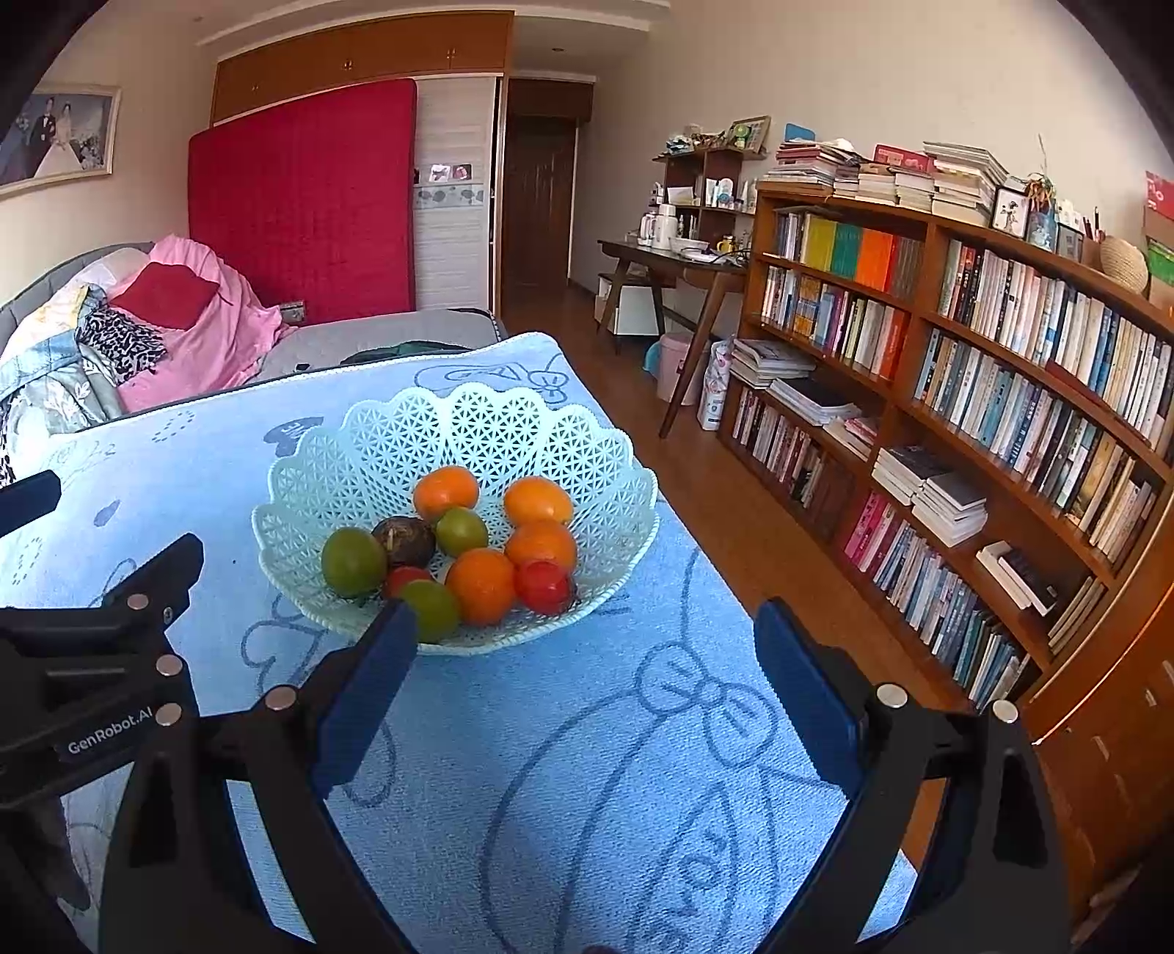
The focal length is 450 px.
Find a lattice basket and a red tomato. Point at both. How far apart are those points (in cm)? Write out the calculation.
Lattice basket: at (356, 475), depth ≈ 26.9 cm
Red tomato: at (544, 588), depth ≈ 19.6 cm
Offset in the image plane ≈ 14.0 cm
Depth offset = 26.9 - 19.6 = 7.3 cm
Straight-line distance = √(offset in the image plane² + depth offset²) = √(14.0² + 7.3²) = 15.8 cm
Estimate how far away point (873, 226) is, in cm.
102.9
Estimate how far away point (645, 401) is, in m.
2.222
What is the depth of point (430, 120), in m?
2.293
